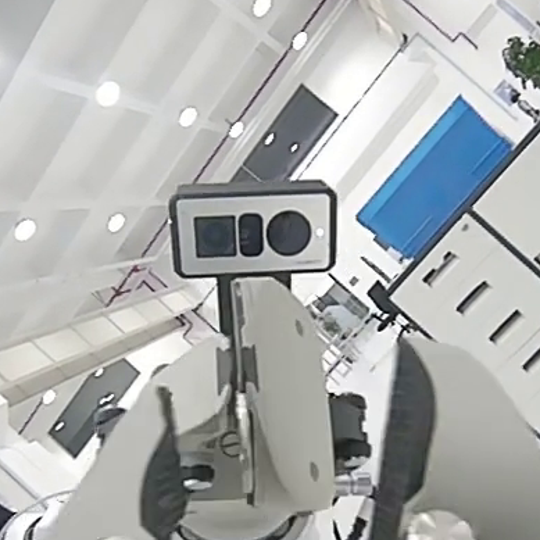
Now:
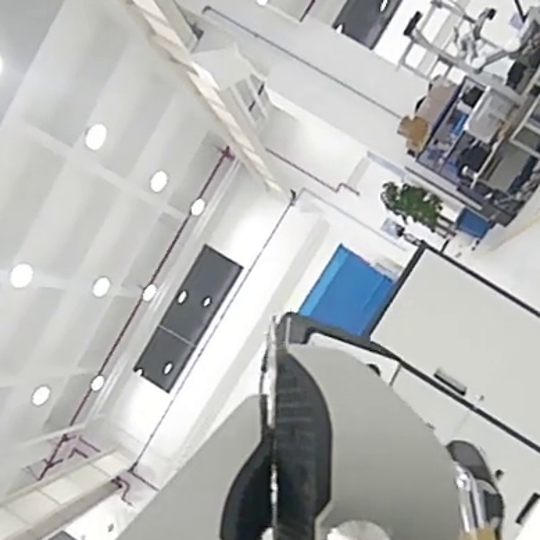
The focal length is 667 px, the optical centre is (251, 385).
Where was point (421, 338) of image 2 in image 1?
[526, 217]
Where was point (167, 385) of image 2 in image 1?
hidden
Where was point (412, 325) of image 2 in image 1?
[520, 202]
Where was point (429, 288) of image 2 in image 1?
out of view
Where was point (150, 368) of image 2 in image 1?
hidden
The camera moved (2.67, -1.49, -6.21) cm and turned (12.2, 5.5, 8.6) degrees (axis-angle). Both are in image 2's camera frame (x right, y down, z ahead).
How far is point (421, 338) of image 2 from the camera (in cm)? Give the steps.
Match in image 1: (526, 217)
Lens distortion: small
Without the rotation = (526, 217) rotated by (-12.2, -5.5, -8.6) degrees = (430, 333)
Disparity in x = 430 - 421 = 9 px, too small to triangulate
Depth by eye: about 219.3 cm
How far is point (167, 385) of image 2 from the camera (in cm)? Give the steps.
Match in image 1: hidden, so can't triangulate
Depth by eye: about 625.3 cm
